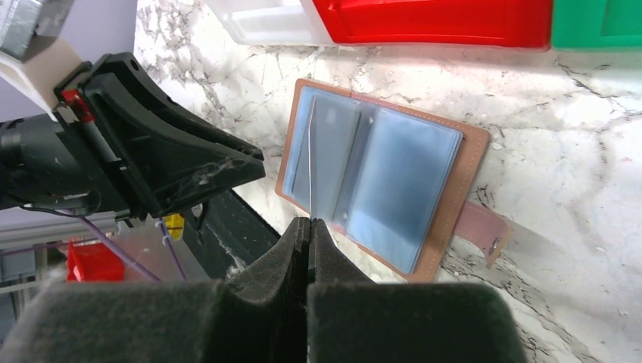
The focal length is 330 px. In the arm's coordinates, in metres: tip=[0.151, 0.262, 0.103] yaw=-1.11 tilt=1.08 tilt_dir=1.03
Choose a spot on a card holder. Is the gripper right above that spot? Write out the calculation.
Card holder: pixel (371, 160)
Going straight down, the gripper lands at: (406, 209)
Offset right in the image ≈ -0.026 m
Offset up in the image ≈ 0.032 m
Image right, in the arm's axes = (cos(yaw), sin(yaw)) = (cos(-1.11), sin(-1.11)) = (0.445, -0.896)
Image up, in the arm's axes = (-sin(yaw), cos(yaw)) = (0.896, 0.445)
Move = offset right · image right + offset up · image up = -0.026 · (0.445, -0.896) + 0.032 · (0.896, 0.445) = (0.017, 0.038) m
New position = tip + move = (0.151, 0.262) + (0.017, 0.038) = (0.168, 0.300) m
Distance to move = √(0.017² + 0.038²) = 0.042 m
Lined up (within 0.02 m)? 0.042 ≥ 0.02, so no
